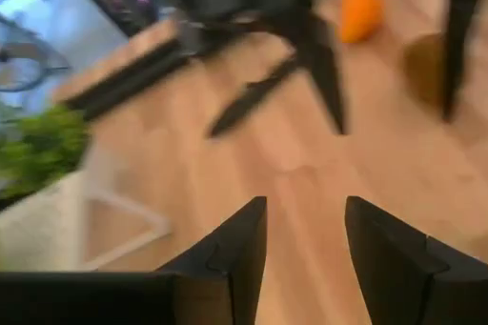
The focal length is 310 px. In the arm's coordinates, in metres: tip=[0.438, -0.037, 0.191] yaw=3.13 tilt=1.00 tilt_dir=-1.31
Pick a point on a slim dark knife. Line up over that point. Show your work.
Slim dark knife: at (253, 96)
Where the gripper would land: (387, 299)
Gap right in the picture ≈ -0.126 m
Gap up in the picture ≈ 0.257 m
Picture right, in the arm's axes = (cos(yaw), sin(yaw)) = (cos(3.13), sin(3.13)) = (-1.000, 0.012)
Picture up, in the arm's axes = (-sin(yaw), cos(yaw)) = (-0.012, -1.000)
Move = gap right * picture right + gap up * picture up = -0.126 * (-1.000, 0.012) + 0.257 * (-0.012, -1.000) = (0.123, -0.259) m
New position = tip + move = (0.438, -0.037) + (0.123, -0.259) = (0.561, -0.296) m
Length of the move = sqrt(0.123^2 + (-0.259)^2) = 0.287 m
Lined up to begin with (within 0.02 m)? 0.287 >= 0.02, so no
